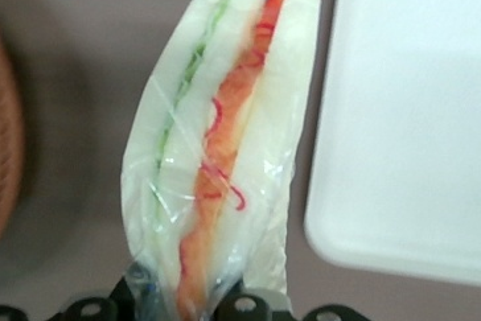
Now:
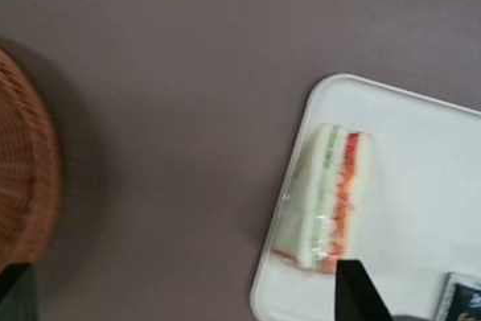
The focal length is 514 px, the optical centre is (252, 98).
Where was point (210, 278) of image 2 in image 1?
hidden
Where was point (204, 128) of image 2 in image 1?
hidden
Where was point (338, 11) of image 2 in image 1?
out of view
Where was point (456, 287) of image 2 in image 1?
out of view
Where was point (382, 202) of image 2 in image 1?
[470, 71]
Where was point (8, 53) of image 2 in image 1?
out of view
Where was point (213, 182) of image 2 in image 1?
hidden
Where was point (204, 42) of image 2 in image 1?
out of view
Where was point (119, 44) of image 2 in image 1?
out of view
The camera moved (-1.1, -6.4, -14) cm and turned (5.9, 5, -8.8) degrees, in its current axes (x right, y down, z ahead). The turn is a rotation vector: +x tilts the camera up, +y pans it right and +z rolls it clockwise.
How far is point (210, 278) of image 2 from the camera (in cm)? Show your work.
Same point in image 1: hidden, so can't triangulate
Depth by eye ~ 51.7 cm
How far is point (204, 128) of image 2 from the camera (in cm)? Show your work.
Same point in image 1: hidden, so can't triangulate
Depth by eye ~ 50.6 cm
